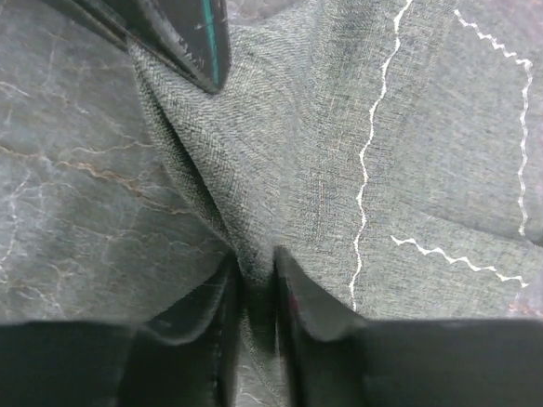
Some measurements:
In terms of distance to the camera, between pixel (91, 7) and pixel (17, 254) the larger belongs to pixel (17, 254).
Measured from the camera, pixel (503, 307) is 247 mm away.
Looking at pixel (480, 117) and pixel (293, 290), what sits nearer the lens is pixel (293, 290).
The estimated depth of pixel (89, 164) from the camera is 125 mm.
